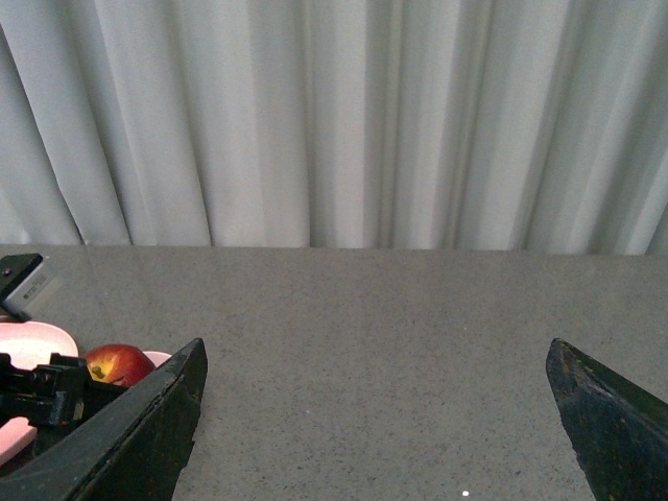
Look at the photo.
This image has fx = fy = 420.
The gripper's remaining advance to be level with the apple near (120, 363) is 0.197 m.
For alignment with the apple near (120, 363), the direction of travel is left.
